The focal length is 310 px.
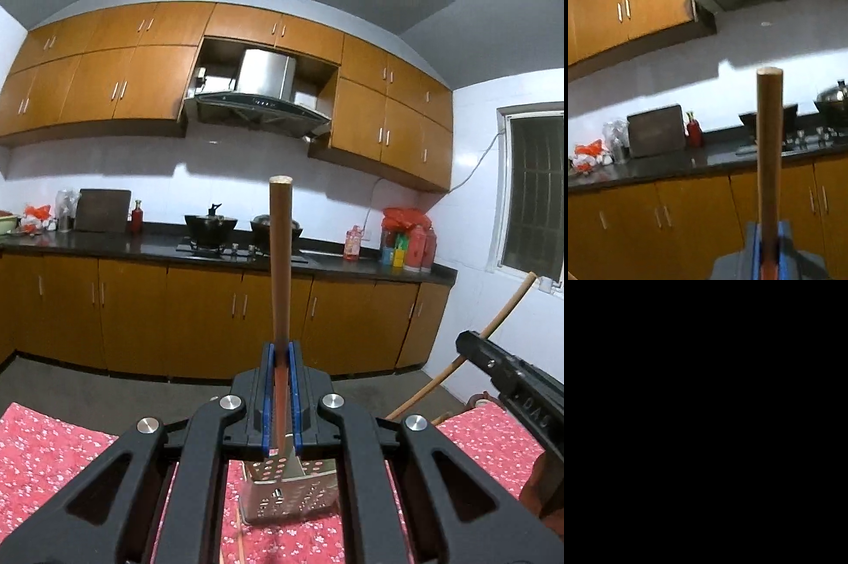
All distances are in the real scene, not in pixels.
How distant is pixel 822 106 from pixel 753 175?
1.666 ft

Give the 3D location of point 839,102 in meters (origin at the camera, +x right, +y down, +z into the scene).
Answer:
(0.629, -0.188, 1.392)

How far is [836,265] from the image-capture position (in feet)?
4.264

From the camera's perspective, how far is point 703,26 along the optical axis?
1.701 metres

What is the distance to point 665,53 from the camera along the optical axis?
202.6cm

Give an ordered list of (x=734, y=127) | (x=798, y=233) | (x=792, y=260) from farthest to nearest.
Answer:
(x=734, y=127), (x=798, y=233), (x=792, y=260)

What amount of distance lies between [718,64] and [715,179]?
836mm

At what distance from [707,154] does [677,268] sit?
0.642 meters

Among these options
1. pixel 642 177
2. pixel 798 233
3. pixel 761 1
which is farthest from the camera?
pixel 761 1

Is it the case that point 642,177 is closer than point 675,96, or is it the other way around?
point 642,177

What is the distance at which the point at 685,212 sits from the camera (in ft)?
4.860

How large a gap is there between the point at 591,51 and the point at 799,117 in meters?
1.340

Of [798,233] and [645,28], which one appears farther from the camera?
[645,28]

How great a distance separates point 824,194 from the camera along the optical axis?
126.7 centimetres

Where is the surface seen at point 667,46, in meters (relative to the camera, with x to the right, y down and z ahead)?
(-0.288, -0.616, 1.993)

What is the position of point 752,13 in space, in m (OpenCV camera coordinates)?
(0.249, -0.797, 1.813)

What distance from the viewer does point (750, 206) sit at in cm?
137.6

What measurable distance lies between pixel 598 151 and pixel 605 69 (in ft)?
1.982

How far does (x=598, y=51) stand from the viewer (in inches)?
68.94

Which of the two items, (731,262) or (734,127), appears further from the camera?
(734,127)

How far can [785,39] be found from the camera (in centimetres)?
177.0

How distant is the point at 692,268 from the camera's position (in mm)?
1532

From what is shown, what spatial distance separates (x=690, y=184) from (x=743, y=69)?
2.711 ft
